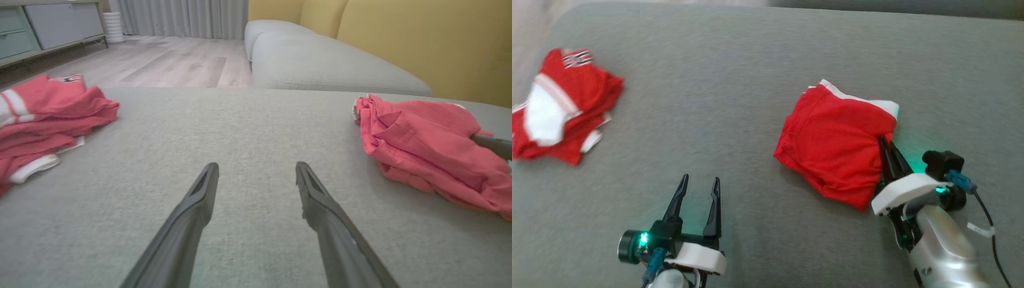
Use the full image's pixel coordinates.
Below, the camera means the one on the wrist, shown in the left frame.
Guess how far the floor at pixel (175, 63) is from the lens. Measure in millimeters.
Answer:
Approximately 1877 millimeters.
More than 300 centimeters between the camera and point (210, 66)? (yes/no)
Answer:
No.
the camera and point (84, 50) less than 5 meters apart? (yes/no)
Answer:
Yes.
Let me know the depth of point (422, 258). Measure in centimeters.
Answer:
Approximately 13.3 centimeters.
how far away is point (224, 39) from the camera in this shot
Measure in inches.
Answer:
Approximately 124.5 inches.
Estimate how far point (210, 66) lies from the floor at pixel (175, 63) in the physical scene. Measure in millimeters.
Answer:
Approximately 348 millimeters.
